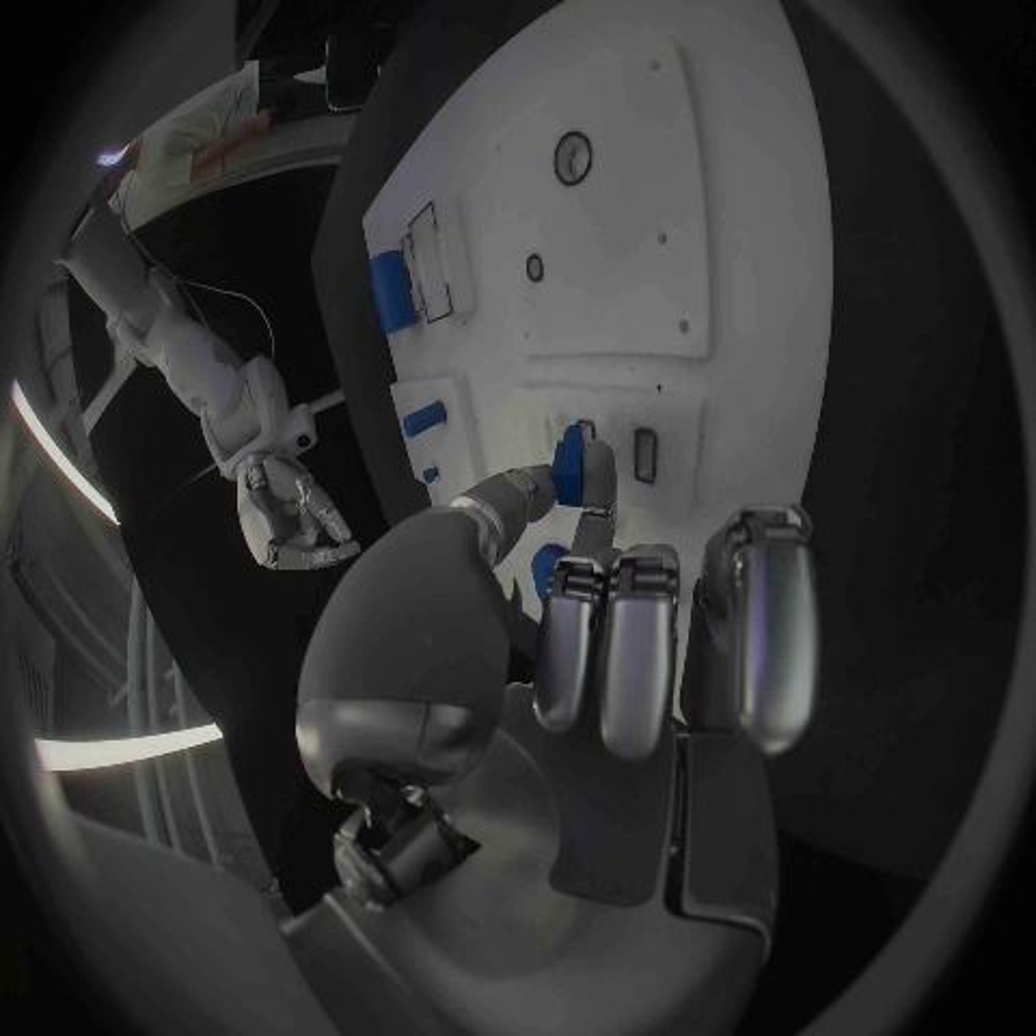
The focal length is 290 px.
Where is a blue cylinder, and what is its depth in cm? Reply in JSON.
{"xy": [389, 279], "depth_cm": 19.8}
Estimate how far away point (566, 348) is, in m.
0.139
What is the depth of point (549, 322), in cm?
13.9
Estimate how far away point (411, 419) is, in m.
0.222
